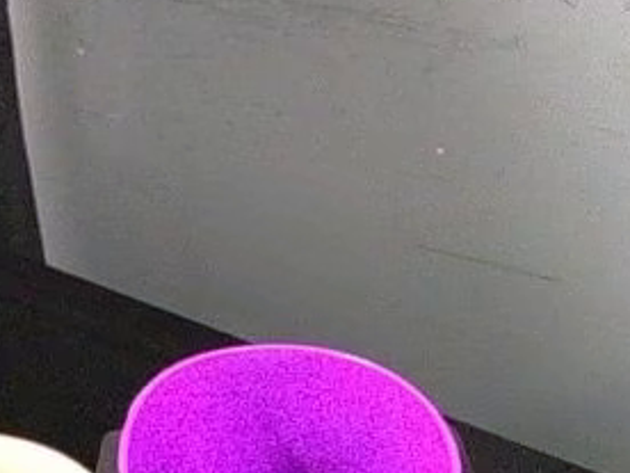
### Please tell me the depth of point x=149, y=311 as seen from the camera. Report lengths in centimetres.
approximately 57 centimetres

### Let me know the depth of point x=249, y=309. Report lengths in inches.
approximately 37 inches

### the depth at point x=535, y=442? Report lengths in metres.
approximately 0.84 metres

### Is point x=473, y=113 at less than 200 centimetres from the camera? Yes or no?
yes

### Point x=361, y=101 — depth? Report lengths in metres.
approximately 0.80 metres

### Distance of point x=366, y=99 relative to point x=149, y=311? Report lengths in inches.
approximately 13 inches

